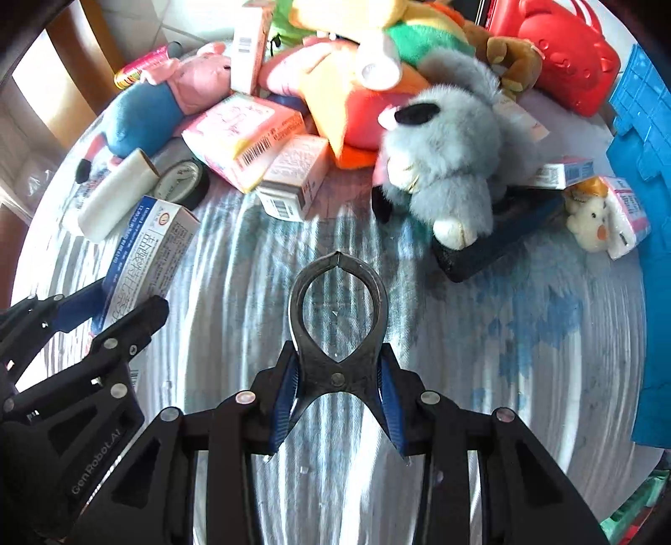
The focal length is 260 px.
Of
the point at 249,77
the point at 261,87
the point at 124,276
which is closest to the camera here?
the point at 124,276

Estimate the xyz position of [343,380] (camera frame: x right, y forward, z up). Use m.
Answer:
(0.004, 0.103, -0.041)

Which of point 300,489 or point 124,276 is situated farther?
point 300,489

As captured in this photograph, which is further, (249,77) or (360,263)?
(249,77)

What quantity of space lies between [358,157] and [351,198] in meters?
0.032

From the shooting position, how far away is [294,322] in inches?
4.49

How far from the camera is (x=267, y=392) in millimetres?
78

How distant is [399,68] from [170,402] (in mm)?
257

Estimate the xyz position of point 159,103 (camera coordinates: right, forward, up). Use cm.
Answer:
(-18.1, 17.0, 18.7)

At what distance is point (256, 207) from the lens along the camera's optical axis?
7.24 inches

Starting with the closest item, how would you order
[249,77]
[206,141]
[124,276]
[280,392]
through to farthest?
[280,392] < [124,276] < [206,141] < [249,77]

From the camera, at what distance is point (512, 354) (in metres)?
0.143

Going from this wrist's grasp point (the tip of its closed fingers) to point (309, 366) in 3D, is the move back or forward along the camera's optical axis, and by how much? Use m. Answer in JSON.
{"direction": "back", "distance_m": 0.024}

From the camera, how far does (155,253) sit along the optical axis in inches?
4.07

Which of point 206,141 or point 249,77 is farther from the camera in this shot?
point 249,77

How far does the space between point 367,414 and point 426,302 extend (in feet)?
0.259

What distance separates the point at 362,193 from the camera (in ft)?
0.605

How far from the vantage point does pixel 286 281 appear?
0.165 metres

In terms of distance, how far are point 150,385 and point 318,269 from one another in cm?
15.4

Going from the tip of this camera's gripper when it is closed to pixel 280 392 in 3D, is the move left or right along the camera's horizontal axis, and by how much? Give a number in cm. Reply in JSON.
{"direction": "left", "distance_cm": 1.9}

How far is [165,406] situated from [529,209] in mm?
310

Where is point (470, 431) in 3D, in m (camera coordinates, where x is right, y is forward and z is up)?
(0.041, 0.061, -0.045)

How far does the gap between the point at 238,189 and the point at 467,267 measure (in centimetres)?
17.4

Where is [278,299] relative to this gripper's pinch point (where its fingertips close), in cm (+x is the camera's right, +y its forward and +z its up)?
(-3.7, 3.2, 2.6)

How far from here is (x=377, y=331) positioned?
0.108 metres

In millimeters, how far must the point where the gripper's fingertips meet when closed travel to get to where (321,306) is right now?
39

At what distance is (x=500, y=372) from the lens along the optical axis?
0.459 feet
